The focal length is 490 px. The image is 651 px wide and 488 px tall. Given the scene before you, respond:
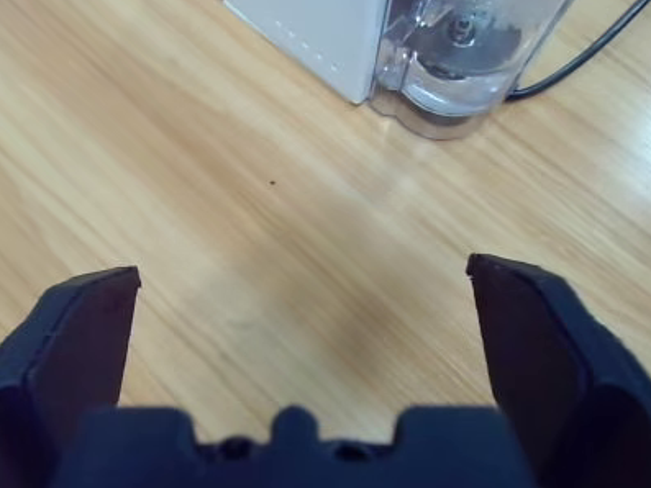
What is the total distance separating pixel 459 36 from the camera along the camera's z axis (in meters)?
0.25

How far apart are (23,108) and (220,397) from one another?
231 millimetres

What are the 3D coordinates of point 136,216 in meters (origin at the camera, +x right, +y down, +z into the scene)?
(-0.115, -0.017, 0.294)

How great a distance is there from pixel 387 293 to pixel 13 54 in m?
0.30

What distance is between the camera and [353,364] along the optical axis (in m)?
0.27

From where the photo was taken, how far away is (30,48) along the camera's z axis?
334 millimetres

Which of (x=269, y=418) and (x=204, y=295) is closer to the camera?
(x=269, y=418)

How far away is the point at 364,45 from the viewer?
27.4 centimetres

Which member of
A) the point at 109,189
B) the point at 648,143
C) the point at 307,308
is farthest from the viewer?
the point at 648,143

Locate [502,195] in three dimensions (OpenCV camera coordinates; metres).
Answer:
(0.107, -0.029, 0.308)

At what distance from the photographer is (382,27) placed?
26.5 centimetres

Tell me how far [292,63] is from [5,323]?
242mm

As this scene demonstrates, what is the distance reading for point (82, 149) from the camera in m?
0.31

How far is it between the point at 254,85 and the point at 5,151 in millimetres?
166

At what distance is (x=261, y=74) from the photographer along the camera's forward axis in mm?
333

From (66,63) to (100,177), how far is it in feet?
0.30

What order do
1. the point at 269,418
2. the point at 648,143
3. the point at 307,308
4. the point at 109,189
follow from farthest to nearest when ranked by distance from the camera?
the point at 648,143 → the point at 109,189 → the point at 307,308 → the point at 269,418

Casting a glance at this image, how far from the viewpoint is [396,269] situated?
0.29m

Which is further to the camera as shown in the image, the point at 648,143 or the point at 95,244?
the point at 648,143

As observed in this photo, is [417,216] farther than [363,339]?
Yes

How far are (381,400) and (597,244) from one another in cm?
15.8

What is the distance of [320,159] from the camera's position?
31.2 centimetres

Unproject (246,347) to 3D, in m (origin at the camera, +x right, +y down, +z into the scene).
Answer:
(-0.044, 0.059, 0.269)
